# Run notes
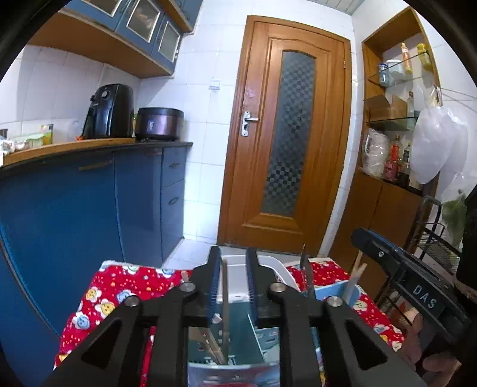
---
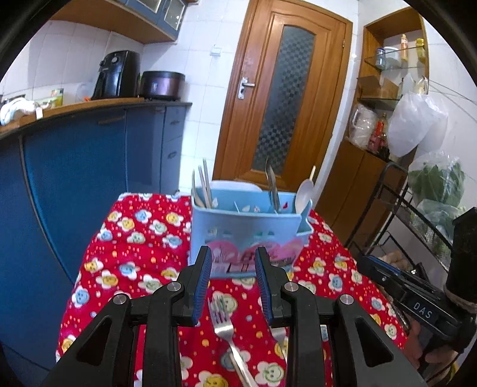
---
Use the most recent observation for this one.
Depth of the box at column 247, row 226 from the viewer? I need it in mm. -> 230 mm
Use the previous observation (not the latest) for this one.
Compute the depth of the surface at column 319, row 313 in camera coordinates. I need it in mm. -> 61 mm
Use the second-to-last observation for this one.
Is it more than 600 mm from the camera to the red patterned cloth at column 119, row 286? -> No
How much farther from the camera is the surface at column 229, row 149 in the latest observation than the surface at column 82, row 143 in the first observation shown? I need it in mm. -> 1069 mm
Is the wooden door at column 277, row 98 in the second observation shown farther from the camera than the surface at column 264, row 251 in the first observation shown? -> No
